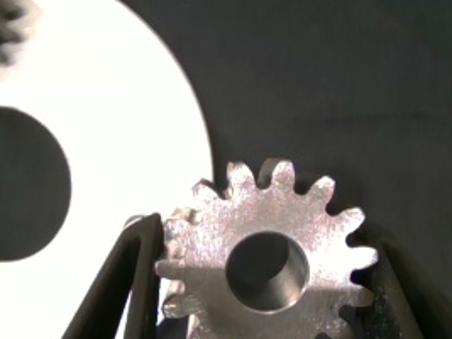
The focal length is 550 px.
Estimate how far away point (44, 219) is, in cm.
17.9
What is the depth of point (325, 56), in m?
0.18
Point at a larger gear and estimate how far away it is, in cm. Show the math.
Position in the image: (268, 314)
Edge pixels: (194, 194), (327, 335)
Apparent size = sqrt((327 - 194)^2 + (335 - 194)^2) = 194 px
True size: about 3.8 cm
Distance from the camera = focal length * true size / apparent size = 550 * 3.8 / 194 = 10.8 cm
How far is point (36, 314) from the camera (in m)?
0.18
